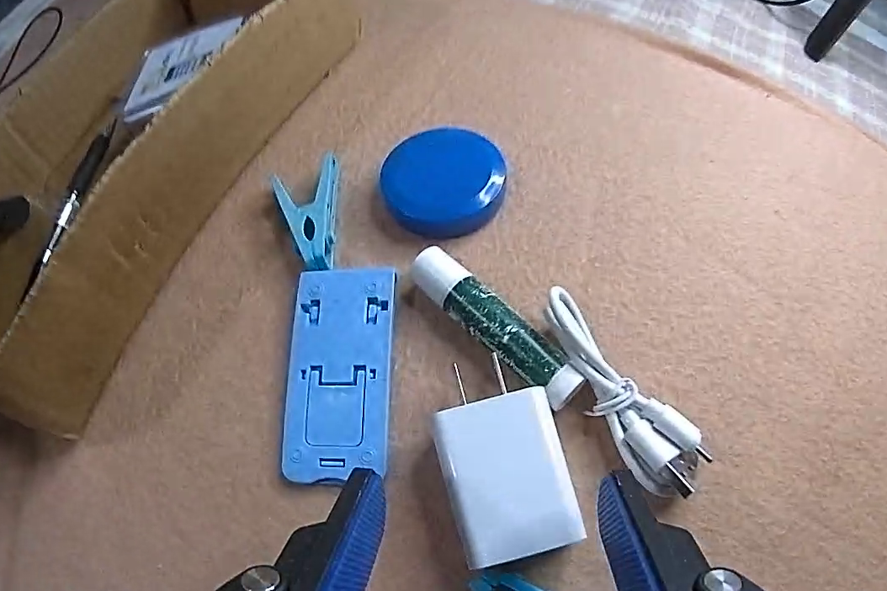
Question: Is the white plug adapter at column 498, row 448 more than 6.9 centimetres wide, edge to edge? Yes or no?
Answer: No

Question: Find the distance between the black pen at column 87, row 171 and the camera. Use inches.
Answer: 8.0 inches

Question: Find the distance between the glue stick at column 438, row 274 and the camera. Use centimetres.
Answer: 17.3 centimetres

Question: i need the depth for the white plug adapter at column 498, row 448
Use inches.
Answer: 5.6 inches

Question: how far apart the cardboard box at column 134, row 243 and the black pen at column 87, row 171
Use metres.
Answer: 0.104 metres

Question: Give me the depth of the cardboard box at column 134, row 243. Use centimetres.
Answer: 16.1 centimetres

